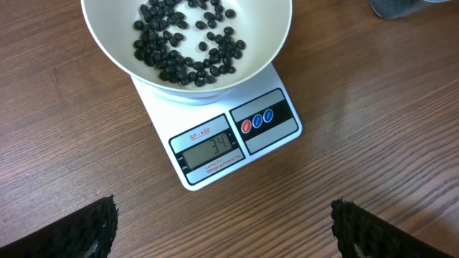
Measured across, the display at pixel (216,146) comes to 0.8 inches.
